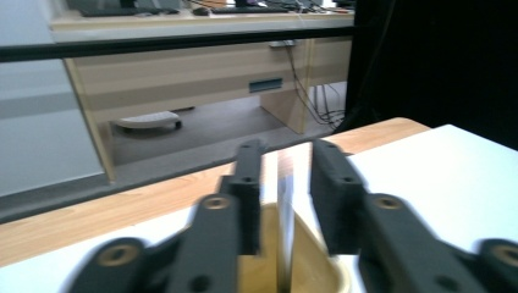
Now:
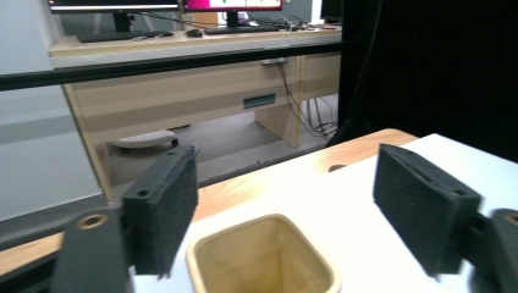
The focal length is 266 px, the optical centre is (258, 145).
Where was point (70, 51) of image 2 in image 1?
[72, 25]
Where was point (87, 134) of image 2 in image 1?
[89, 113]
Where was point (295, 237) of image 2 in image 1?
[298, 229]
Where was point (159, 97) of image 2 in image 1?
[163, 77]
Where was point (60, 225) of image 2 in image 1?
[62, 202]
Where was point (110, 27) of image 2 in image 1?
[114, 3]
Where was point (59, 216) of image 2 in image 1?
[61, 193]
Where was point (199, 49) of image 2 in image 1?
[206, 28]
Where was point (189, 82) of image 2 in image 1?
[194, 63]
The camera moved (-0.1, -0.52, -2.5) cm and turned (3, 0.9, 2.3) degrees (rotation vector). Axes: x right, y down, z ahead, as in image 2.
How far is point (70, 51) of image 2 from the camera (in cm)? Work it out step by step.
Match in image 1: (72, 25)
Lens distortion: small
Without the rotation = (72, 25) rotated by (-3, -0.9, -2.3) degrees = (65, 48)
Parallax in x = 65 - 70 = -5 px, too small to triangulate
Estimated depth ~ 103.8 cm
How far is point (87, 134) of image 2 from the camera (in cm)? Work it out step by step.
Match in image 1: (89, 113)
Lens distortion: small
Without the rotation = (89, 113) rotated by (-3, -0.9, -2.3) degrees = (83, 134)
Parallax in x = 83 - 87 = -4 px, too small to triangulate
Estimated depth ~ 121.6 cm
